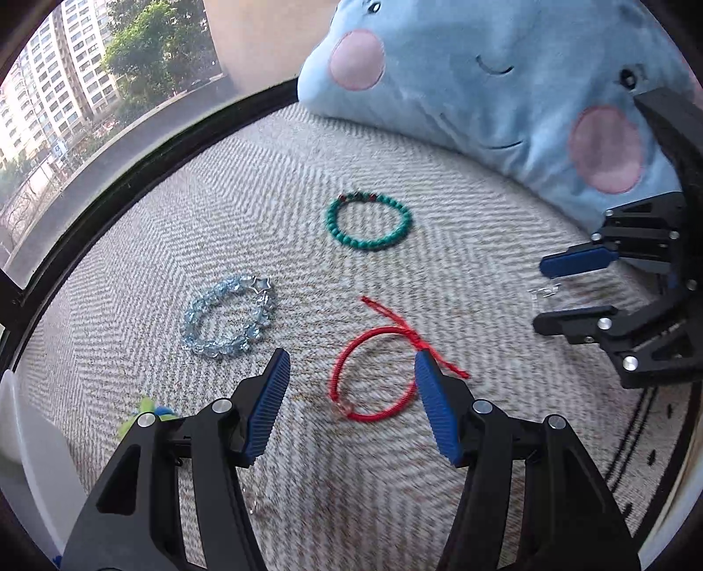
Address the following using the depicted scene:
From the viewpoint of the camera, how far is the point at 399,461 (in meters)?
0.110

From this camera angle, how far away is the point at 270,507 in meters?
0.099

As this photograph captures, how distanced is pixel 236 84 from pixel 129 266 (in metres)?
0.336

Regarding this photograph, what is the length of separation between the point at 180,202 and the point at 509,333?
1.042 ft

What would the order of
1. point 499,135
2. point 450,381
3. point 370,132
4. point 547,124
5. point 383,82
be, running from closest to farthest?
1. point 450,381
2. point 547,124
3. point 499,135
4. point 383,82
5. point 370,132

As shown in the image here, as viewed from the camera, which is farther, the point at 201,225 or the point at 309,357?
the point at 201,225

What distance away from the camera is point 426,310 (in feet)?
0.502

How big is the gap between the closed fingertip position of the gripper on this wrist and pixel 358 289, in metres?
0.048

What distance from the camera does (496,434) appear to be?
6.1 cm

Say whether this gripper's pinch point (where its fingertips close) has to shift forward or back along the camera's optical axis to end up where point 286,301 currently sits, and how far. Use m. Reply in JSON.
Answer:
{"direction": "forward", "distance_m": 0.033}

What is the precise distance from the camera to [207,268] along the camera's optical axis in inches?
7.27

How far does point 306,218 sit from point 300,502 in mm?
189

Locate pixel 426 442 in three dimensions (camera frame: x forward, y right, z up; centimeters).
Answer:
(11.4, 3.8, -7.8)

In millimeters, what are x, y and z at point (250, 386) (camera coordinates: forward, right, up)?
(88, -36, -36)

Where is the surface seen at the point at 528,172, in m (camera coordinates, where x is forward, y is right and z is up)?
(0.177, 0.150, 0.096)

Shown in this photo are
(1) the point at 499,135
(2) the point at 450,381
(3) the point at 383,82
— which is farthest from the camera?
(3) the point at 383,82

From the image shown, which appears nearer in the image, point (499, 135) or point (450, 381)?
point (450, 381)

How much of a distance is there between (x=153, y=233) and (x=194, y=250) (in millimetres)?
77

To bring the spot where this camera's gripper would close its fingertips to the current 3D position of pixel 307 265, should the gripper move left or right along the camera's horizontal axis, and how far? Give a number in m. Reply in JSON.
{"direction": "left", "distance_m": 0.028}

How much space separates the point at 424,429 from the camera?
0.118m

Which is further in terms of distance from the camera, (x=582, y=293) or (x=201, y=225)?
(x=201, y=225)

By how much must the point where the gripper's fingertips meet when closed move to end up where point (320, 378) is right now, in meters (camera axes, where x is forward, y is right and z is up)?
(0.007, -0.016, -0.014)

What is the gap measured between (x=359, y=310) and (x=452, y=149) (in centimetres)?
20.7

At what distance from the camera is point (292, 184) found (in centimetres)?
22.8

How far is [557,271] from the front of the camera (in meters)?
0.146

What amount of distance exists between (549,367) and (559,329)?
25 mm

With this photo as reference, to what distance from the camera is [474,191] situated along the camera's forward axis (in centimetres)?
20.7
